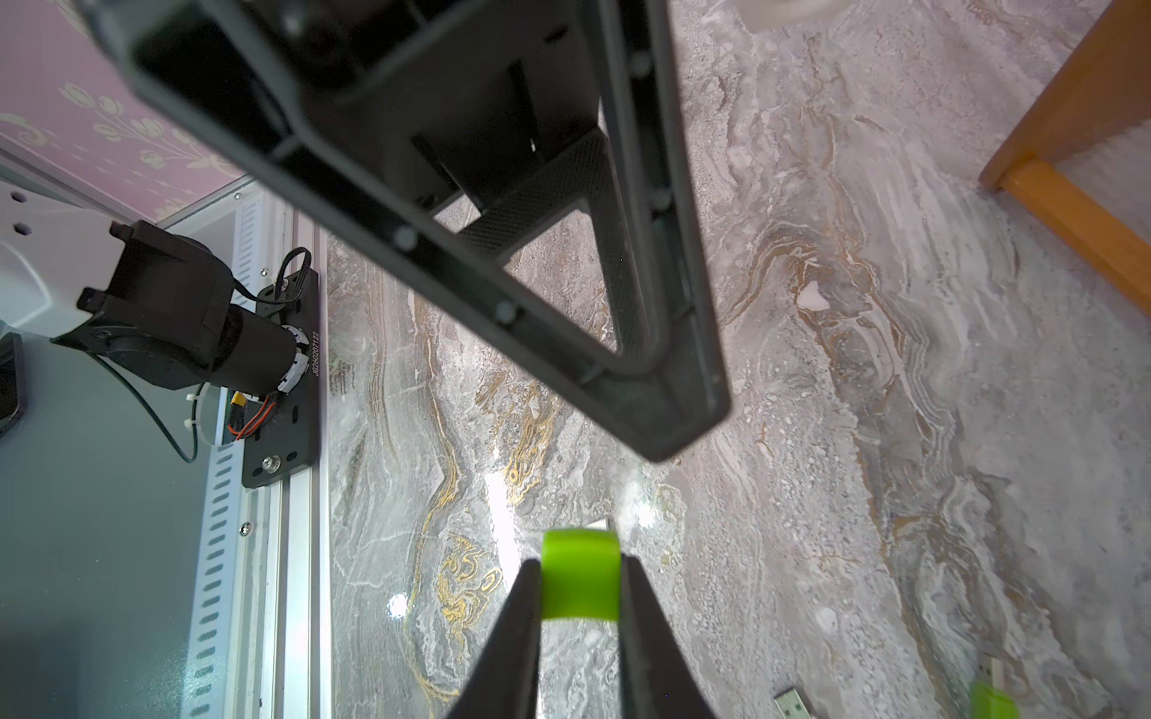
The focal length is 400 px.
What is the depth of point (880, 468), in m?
0.23
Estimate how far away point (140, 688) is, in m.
0.31
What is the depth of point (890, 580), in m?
0.21
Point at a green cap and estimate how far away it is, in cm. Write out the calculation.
Pixel: (581, 575)
Edges: (542, 573), (620, 575)
Size in pixels = sqrt((620 - 542)^2 + (575 - 573)^2) = 78 px
Actual size ≈ 1.7 cm
Depth = focal length * actual size / size in pixels = 400 * 1.7 / 78 = 8.7 cm
